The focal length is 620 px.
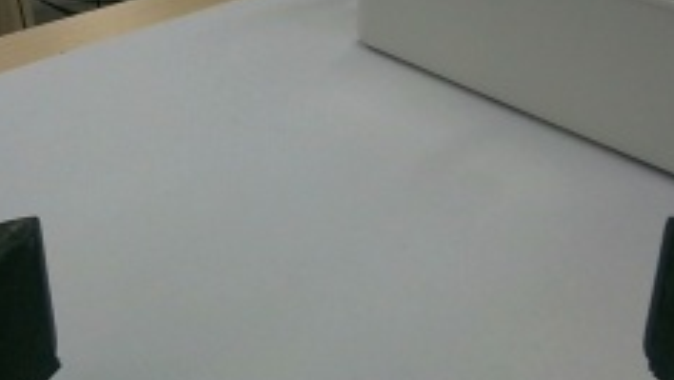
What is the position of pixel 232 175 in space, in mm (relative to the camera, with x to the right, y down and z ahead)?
(-56, -8, 327)

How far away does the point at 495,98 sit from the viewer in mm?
412

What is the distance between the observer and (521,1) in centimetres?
36.8

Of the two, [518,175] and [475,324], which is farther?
[518,175]

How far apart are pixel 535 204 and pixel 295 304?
15.0cm

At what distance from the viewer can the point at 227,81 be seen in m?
0.411

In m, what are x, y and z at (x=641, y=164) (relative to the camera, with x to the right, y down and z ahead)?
(0.180, -0.015, 0.378)

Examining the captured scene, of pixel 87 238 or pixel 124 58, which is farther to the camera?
pixel 124 58

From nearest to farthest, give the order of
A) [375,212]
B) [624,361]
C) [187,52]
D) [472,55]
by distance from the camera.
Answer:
[624,361] < [375,212] < [472,55] < [187,52]

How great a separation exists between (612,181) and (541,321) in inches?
5.15

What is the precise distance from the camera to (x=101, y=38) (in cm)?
47.9

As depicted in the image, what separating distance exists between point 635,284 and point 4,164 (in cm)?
31.8

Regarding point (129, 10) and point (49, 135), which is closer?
point (49, 135)

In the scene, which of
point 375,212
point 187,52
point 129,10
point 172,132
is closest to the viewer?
point 375,212

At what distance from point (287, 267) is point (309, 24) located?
0.277 metres

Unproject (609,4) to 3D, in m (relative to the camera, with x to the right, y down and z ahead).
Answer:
(0.144, -0.099, 0.338)

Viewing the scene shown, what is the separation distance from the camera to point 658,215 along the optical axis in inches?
13.44

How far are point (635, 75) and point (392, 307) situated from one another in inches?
7.68

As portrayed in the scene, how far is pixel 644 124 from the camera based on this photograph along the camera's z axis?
1.169 feet

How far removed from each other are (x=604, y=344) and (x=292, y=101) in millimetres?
227

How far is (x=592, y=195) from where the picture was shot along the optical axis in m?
0.349

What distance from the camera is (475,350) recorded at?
0.832 ft

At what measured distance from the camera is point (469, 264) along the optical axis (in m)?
0.293
